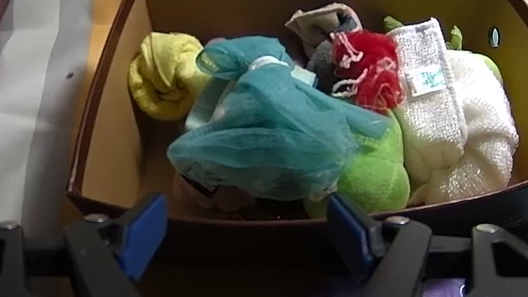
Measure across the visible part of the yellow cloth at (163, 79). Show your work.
True size ≈ 6.7 cm
Edge pixels: (143, 111), (191, 36)
Size in pixels = √((191 - 143)² + (111 - 36)²) = 89 px
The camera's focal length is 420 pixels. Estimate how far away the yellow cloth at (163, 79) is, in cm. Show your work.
Distance from the camera = focal length × true size / size in pixels = 420 × 6.7 / 89 = 31.6 cm
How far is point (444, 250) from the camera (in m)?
0.086
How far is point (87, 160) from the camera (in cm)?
22.0
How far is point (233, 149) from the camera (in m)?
0.200
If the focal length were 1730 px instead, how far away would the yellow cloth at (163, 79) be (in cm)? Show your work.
Distance from the camera = focal length × true size / size in pixels = 1730 × 6.7 / 89 = 130.2 cm
